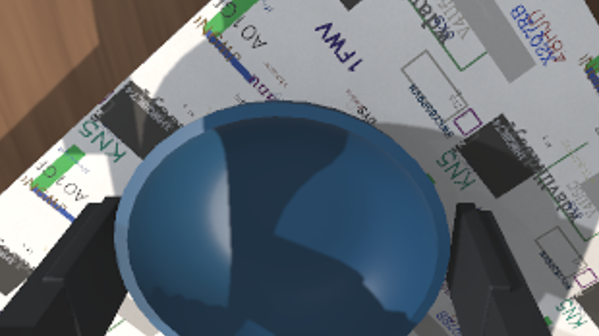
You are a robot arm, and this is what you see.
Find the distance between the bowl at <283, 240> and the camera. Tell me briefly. Somewhere near 153 mm.
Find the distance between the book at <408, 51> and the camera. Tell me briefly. Somewhere near 131 mm.
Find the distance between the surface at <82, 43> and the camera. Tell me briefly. Somewhere near 167 mm.
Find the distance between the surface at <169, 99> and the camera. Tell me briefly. Somewhere near 139 mm.
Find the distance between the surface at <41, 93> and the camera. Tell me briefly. Somewhere near 174 mm.
